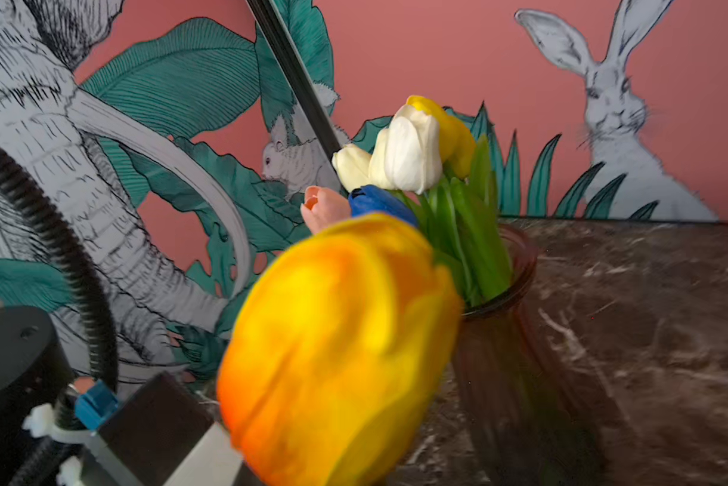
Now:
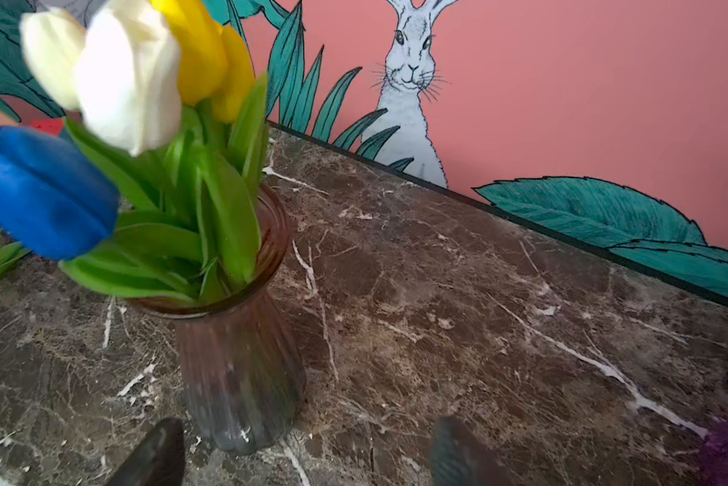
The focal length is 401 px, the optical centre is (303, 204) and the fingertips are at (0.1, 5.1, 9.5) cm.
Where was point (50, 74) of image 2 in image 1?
[352, 178]
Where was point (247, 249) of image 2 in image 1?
[499, 264]
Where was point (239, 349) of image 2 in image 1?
[514, 384]
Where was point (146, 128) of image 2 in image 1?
[427, 171]
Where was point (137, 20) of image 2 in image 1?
[410, 116]
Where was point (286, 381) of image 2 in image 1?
[579, 433]
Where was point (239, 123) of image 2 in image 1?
[472, 175]
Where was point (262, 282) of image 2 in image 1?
[517, 290]
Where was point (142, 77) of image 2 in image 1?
[422, 141]
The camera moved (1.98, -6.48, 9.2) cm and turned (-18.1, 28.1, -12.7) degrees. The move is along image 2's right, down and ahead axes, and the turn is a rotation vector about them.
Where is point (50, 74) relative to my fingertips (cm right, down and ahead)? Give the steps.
Same point in image 1: (352, 178)
Lens distortion: small
With the camera's turn undone = (352, 178) rotated by (18.1, -28.1, 12.7) degrees = (165, 25)
Disparity in x = 165 - 50 = 115 px
Pixels from centre = 165 - 303 = -138 px
Depth = (focal length * move right - pixels from centre * move ahead) / disparity = (401 * 1.98 - (-138) * 9.2) / 115 = (793.98 - (-1269.6)) / 115 = 2063.58 / 115 = 17.9 cm
Right of the camera ~ -11.3 cm
Down from the camera ~ -5.4 cm
From the fingertips = (right, down, depth) - fingertips = (-11.3, -5.4, 17.9) - (0.1, 5.1, 9.5) = (-11.4, -10.5, 8.4) cm
Would the fingertips close on that exact spot? no
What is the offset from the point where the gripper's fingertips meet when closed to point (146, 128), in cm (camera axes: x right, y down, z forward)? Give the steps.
Same point in image 1: (427, 171)
Lens distortion: small
With the camera's turn undone = (427, 171) rotated by (18.1, -28.1, 12.7) degrees = (247, 45)
Disparity in x = 247 - 146 = 101 px
Pixels from centre = 247 - 303 = -56 px
Depth = (focal length * move right - pixels from centre * move ahead) / disparity = (401 * 1.98 - (-56) * 9.2) / 101 = (793.98 - (-515.2)) / 101 = 1309.18 / 101 = 13.0 cm
Right of the camera ~ -5.1 cm
Down from the camera ~ -2.3 cm
From the fingertips = (right, down, depth) - fingertips = (-5.1, -2.3, 13.0) - (0.1, 5.1, 9.5) = (-5.2, -7.4, 3.5) cm
Would the fingertips close on that exact spot? no
